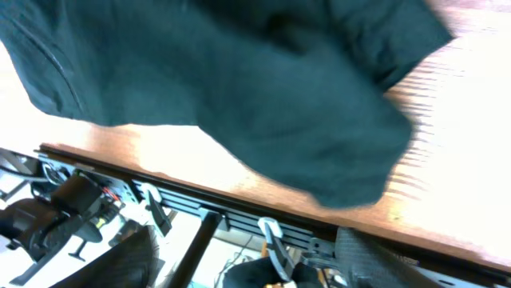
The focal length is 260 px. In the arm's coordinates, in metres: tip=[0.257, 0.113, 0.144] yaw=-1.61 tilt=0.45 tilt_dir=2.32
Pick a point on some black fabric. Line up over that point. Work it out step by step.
Black fabric: at (105, 58)
Going straight down, the gripper lands at: (312, 77)
Gap right in the image: about -0.210 m
Gap up in the image: about -0.024 m (measured in the arm's xy plane; from this camera angle, the point appears above the landing spot)
Image right, in the arm's axes = (cos(yaw), sin(yaw)) = (cos(-1.61), sin(-1.61)) = (-0.039, -0.999)
Image up, in the arm's axes = (-sin(yaw), cos(yaw)) = (0.999, -0.039)
Move = gap right * image right + gap up * image up = -0.210 * (-0.039, -0.999) + (-0.024) * (0.999, -0.039) = (-0.016, 0.211) m
Target = tip + move = (0.257, 0.113) + (-0.016, 0.211) = (0.241, 0.324) m
Length of the move = sqrt((-0.016)^2 + 0.211^2) = 0.212 m
Lined up before moving (within 0.02 m)? 0.212 >= 0.02, so no
